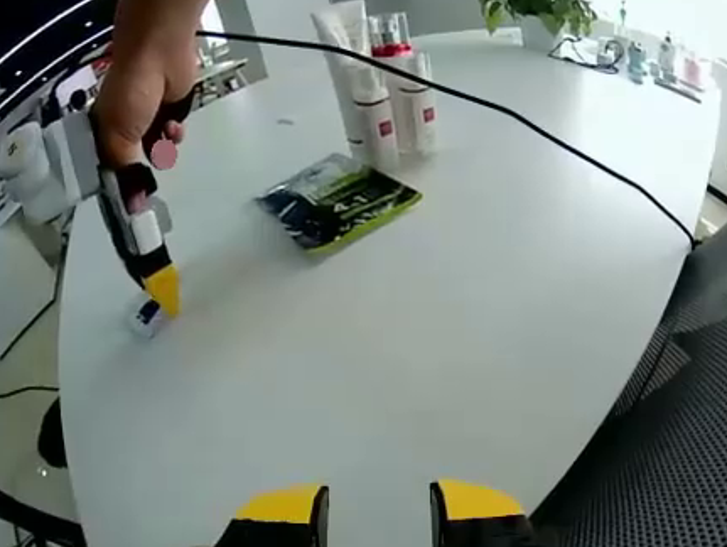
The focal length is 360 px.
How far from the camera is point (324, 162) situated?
409 mm

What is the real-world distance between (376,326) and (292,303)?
0.226ft

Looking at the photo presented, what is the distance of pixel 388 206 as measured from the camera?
0.315 metres

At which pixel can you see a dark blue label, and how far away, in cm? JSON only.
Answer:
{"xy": [145, 318], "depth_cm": 28.2}

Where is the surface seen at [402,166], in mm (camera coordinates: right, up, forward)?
(41, 117, 373)

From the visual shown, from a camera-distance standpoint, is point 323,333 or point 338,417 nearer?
point 338,417

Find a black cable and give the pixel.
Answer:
(511,112)

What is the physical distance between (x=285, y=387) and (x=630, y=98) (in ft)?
2.670

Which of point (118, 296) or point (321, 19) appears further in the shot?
point (118, 296)

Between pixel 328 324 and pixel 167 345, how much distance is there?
138 mm

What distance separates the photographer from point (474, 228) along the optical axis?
0.280 metres

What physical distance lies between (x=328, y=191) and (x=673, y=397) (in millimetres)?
343

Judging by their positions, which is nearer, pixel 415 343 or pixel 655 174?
pixel 415 343

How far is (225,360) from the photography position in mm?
231

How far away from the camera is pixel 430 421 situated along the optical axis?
6.88 inches

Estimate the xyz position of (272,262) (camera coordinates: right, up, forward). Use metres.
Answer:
(-0.077, 0.010, 0.297)

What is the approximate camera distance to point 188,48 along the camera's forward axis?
18.4 centimetres

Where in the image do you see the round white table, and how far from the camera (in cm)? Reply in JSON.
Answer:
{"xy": [493, 301], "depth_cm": 22.4}

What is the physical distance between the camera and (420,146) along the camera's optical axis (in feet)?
1.207

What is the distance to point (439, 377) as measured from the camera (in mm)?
193
